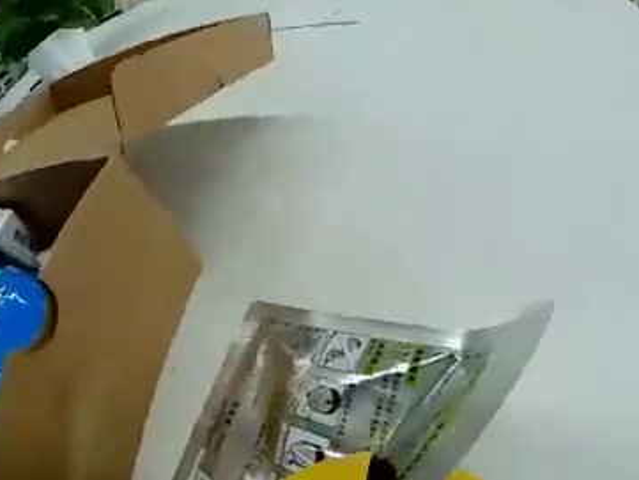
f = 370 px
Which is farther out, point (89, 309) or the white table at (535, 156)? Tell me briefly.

The white table at (535, 156) is farther.

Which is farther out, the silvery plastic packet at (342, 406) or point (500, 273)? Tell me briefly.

Point (500, 273) is farther.

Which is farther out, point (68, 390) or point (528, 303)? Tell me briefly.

Point (528, 303) is farther.

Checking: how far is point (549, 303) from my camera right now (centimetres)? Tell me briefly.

15.3 cm or so.

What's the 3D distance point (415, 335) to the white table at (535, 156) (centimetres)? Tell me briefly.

About 14.8 cm apart.

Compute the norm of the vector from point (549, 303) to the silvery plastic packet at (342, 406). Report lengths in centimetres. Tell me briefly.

I'd say 11.0 cm.

